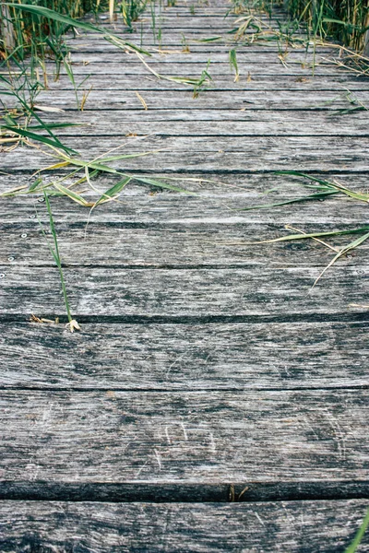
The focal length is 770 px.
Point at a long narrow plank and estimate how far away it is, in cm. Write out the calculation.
Pixel: (198, 69)
Edge pixels: (46, 66), (351, 75)
Apparent size = sqrt((351 - 46)^2 + (75 - 66)^2) = 305 px
Real size ≈ 149.4 cm
Distance = focal length * real size / apparent size = 770 * 149.4 / 305 = 377.2 cm
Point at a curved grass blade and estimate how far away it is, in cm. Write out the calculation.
Pixel: (162, 184)
Edge pixels: (133, 177), (197, 194)
Apparent size = sqrt((197 - 133)^2 + (194 - 177)^2) = 66 px
Real size ≈ 20.7 cm
Distance = focal length * real size / apparent size = 770 * 20.7 / 66 = 241.5 cm
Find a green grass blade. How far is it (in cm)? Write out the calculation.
Pixel: (292, 201)
Edge pixels: (234, 210), (338, 192)
Apparent size = sqrt((338 - 234)^2 + (210 - 192)^2) = 106 px
Real size ≈ 32.4 cm
Distance = focal length * real size / apparent size = 770 * 32.4 / 106 = 235.4 cm
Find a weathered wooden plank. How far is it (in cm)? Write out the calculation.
Pixel: (218, 119)
Edge pixels: (43, 119), (364, 124)
Apparent size = sqrt((364 - 43)^2 + (124 - 119)^2) = 321 px
Real size ≈ 125.1 cm
Distance = focal length * real size / apparent size = 770 * 125.1 / 321 = 300.1 cm
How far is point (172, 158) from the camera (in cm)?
265.8
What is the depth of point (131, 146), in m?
2.758
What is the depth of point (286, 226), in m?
2.257
